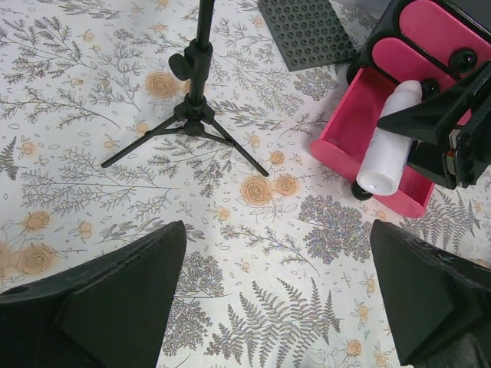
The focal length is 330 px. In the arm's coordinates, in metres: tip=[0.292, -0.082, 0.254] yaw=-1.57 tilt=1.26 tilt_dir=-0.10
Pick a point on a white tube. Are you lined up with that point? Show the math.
White tube: pixel (388, 149)
Where the gripper would land if lowered vertically: (213, 280)
Gap right in the image ~ 0.158 m
Gap up in the image ~ 0.126 m
Image right, in the arm's axes = (cos(yaw), sin(yaw)) = (cos(-1.57), sin(-1.57)) = (0.001, -1.000)
Image up, in the arm's axes = (-sin(yaw), cos(yaw)) = (1.000, 0.001)
Move = gap right * image right + gap up * image up = 0.158 * (0.001, -1.000) + 0.126 * (1.000, 0.001) = (0.126, -0.158) m
New position = tip + move = (0.292, -0.082) + (0.126, -0.158) = (0.418, -0.240) m
Length of the move = sqrt(0.126**2 + (-0.158)**2) = 0.202 m
Lined up (within 0.02 m)? 0.202 >= 0.02, so no
